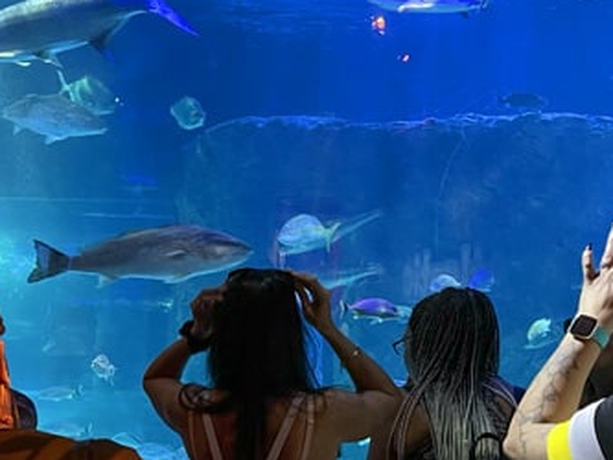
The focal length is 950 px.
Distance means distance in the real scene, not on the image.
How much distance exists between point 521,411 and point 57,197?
2826 cm

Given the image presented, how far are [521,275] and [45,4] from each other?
14.0 meters

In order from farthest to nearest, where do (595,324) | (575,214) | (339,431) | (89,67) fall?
(89,67) > (575,214) > (339,431) > (595,324)

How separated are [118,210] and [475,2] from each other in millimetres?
20534

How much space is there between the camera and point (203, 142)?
21.2 m

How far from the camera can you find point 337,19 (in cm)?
2841

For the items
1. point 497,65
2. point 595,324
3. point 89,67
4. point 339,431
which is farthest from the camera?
point 497,65

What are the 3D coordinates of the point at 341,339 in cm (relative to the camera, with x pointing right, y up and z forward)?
(10, -31, 272)

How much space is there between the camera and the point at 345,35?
98.6 feet

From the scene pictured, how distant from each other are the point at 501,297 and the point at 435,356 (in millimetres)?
19825

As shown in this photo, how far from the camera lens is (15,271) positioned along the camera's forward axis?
91.9ft

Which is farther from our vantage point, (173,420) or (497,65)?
(497,65)

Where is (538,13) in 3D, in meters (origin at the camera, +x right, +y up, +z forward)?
(7.15, 6.68, 31.98)

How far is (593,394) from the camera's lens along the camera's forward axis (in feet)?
9.09

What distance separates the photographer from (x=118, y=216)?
3023 cm

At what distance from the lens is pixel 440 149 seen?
1125 inches

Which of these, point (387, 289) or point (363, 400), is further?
point (387, 289)

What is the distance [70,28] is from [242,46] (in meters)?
19.4

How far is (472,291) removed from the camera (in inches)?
108

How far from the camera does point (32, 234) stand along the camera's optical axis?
28942 millimetres

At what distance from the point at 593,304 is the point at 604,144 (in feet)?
71.0

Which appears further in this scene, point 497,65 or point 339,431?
point 497,65

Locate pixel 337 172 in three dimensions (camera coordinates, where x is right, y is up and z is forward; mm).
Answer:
(777, 1496, 25865)
